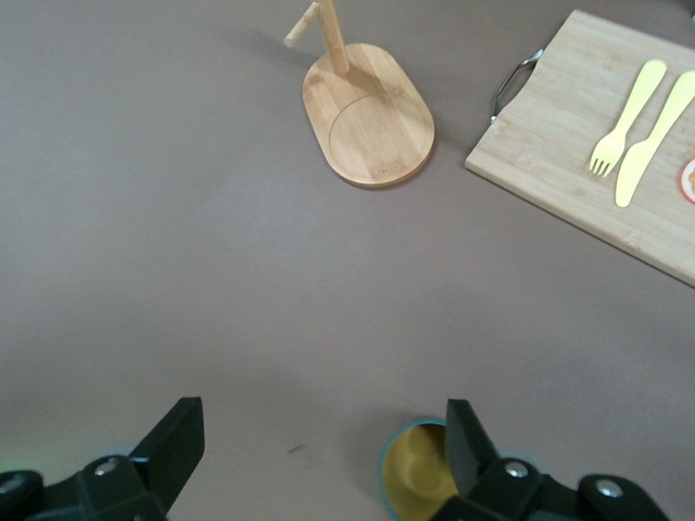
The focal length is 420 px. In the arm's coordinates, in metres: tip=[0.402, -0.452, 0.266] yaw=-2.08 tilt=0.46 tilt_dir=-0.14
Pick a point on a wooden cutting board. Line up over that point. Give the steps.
Wooden cutting board: pixel (536, 147)
Where the gripper would land: (392, 417)
Gap right in the picture ≈ 0.177 m
Gap up in the picture ≈ 0.276 m
Picture right, in the arm's axes = (cos(yaw), sin(yaw)) = (cos(-2.08), sin(-2.08)) = (-0.487, -0.873)
Picture up, in the arm's axes = (-sin(yaw), cos(yaw)) = (0.873, -0.487)
Move = gap right * picture right + gap up * picture up = 0.177 * (-0.487, -0.873) + 0.276 * (0.873, -0.487) = (0.155, -0.289) m
Target = tip + move = (0.402, -0.452) + (0.155, -0.289) = (0.557, -0.741) m
Distance to move = sqrt(0.155^2 + (-0.289)^2) = 0.328 m
Lined up to begin with (within 0.02 m)? 0.328 >= 0.02, so no
